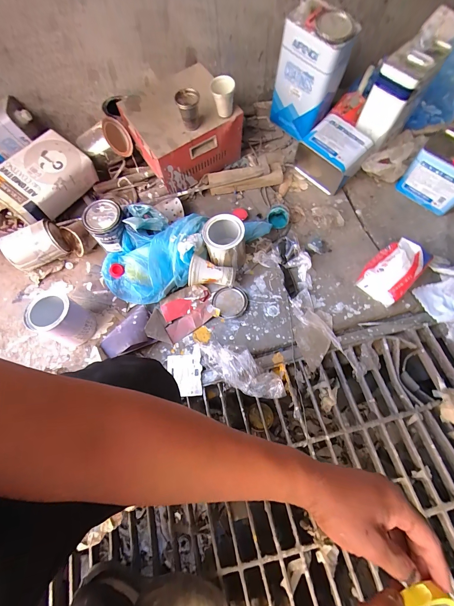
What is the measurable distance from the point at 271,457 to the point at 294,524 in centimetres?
38.7

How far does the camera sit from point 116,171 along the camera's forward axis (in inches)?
34.68

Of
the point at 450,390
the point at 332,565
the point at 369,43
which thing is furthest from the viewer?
the point at 369,43

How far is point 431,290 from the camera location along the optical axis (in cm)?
69.4

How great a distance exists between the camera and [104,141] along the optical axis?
0.764 meters

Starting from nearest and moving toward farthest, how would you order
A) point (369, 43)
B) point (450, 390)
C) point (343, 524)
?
point (343, 524)
point (450, 390)
point (369, 43)

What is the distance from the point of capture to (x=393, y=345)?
0.655 m

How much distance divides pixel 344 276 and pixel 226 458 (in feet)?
2.063

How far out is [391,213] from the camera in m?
0.819

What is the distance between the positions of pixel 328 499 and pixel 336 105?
1.033 meters

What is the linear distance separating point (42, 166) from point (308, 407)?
3.780 ft

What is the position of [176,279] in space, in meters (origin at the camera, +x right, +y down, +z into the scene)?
(-0.140, -0.065, 0.714)

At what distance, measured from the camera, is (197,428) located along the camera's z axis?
0.257m

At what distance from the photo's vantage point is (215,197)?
0.858m

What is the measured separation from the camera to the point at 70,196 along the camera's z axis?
2.606ft

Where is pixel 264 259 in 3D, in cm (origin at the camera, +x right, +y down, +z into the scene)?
(11.0, -13.0, 76.7)

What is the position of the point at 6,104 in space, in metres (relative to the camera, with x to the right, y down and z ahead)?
(-0.657, -0.592, 0.769)

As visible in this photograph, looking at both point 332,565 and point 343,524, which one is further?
point 332,565

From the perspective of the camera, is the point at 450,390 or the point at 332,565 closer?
the point at 332,565

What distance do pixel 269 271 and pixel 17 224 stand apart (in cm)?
83.9

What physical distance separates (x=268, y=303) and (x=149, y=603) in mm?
634

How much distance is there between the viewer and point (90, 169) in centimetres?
79.3

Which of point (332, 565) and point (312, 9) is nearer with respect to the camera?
point (332, 565)
